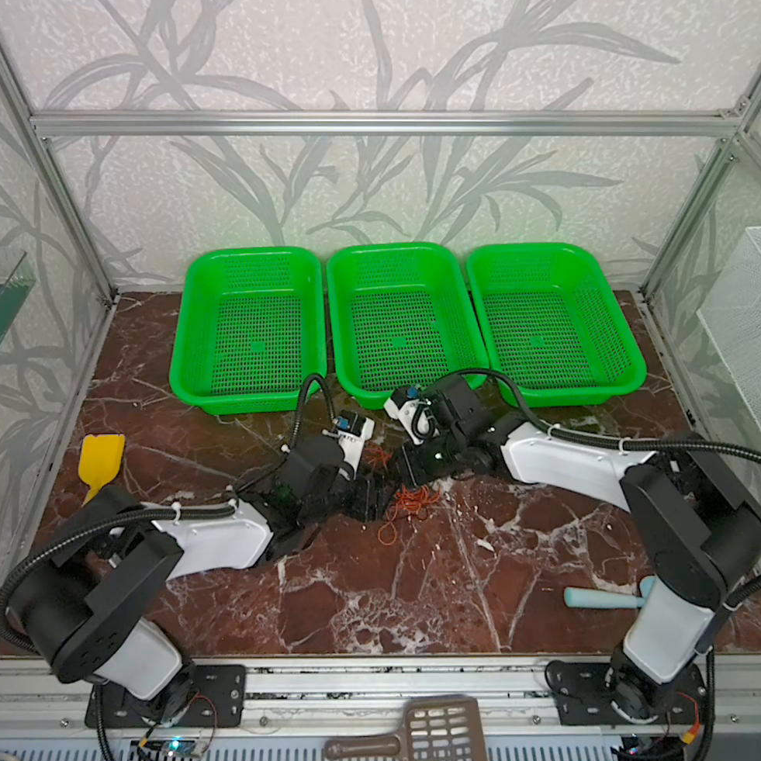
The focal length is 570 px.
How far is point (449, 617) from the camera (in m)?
0.82
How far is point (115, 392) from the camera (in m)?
1.07
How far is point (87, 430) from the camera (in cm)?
101.1
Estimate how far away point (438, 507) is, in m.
0.93
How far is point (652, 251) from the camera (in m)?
1.21
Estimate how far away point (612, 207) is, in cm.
113.2
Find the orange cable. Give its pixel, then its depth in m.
(434, 513), 0.920 m
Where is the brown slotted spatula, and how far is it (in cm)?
(441, 741), 72.5 cm
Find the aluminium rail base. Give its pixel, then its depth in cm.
(757, 697), 76.8 cm
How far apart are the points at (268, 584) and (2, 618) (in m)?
0.46
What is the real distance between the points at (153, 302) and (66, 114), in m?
0.41
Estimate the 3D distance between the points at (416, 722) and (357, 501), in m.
0.29
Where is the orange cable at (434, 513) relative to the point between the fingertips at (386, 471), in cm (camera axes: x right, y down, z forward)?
7.7, 7.0, 0.6
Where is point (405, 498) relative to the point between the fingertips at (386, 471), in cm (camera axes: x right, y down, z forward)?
2.9, 4.0, -1.2
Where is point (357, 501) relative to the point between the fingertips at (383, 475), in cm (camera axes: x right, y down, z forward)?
-4.2, 1.4, -9.5
